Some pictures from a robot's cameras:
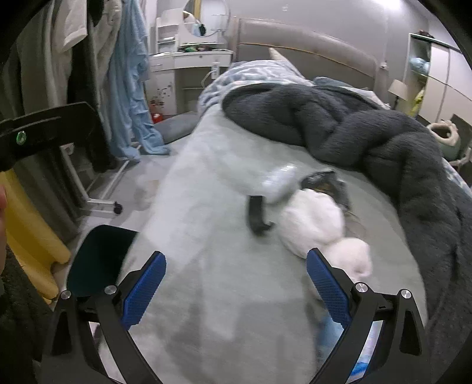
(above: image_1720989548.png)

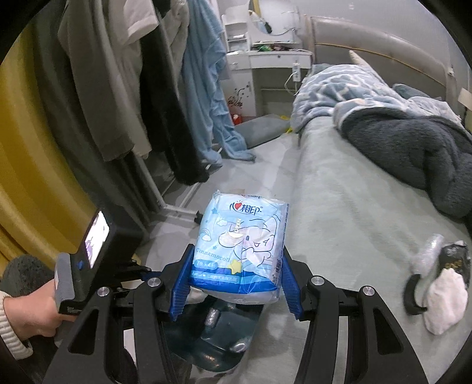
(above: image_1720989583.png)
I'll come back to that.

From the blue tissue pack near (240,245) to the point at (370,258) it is 17.9 cm.
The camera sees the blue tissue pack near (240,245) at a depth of 10.2 cm.
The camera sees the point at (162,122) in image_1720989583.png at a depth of 43.6 cm.
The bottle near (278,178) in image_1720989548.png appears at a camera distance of 22.1 cm.
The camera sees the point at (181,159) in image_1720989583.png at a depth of 51.4 cm.
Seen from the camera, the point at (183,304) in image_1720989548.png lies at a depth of 13.7 cm.
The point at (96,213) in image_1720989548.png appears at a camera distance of 73.4 cm.
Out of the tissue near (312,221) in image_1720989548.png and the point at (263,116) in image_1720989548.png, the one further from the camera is the point at (263,116) in image_1720989548.png.
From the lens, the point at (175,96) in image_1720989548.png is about 137.3 cm away.
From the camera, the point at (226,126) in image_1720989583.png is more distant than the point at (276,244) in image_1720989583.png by 108.1 cm.
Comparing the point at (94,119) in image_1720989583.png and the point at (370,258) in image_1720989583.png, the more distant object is the point at (94,119) in image_1720989583.png.
